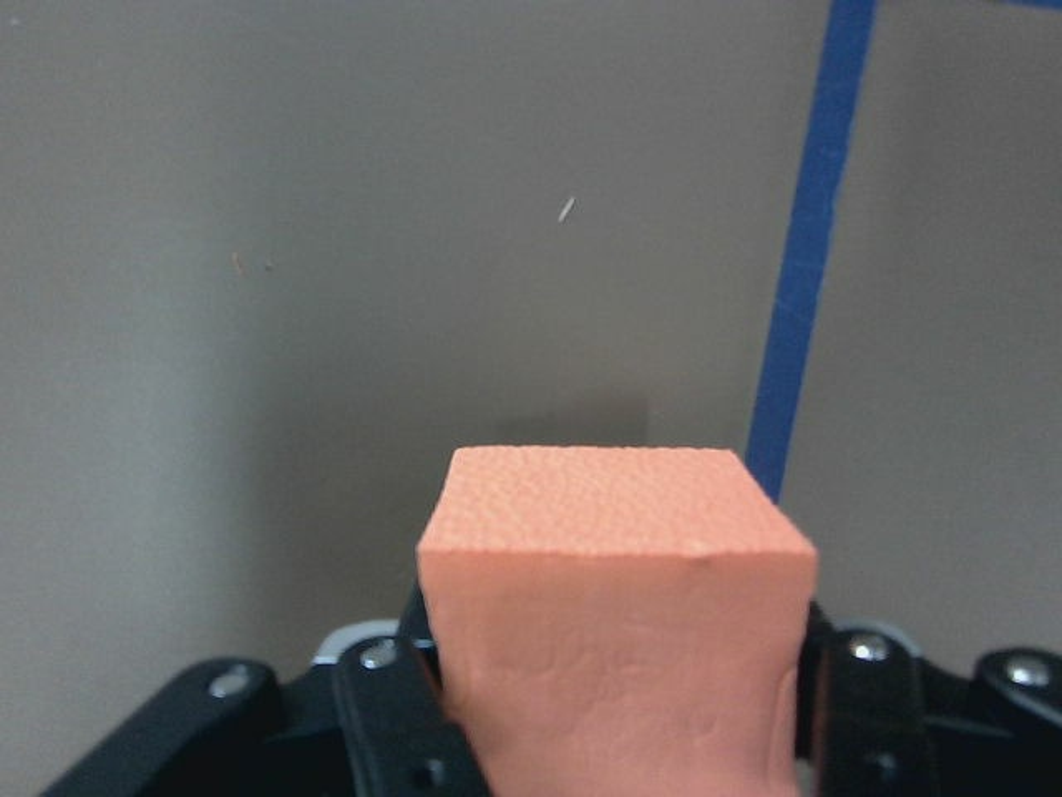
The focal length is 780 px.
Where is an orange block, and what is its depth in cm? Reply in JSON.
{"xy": [618, 593], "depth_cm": 12.1}
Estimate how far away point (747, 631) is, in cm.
11.7
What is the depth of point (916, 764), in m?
0.09
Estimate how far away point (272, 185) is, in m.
0.17
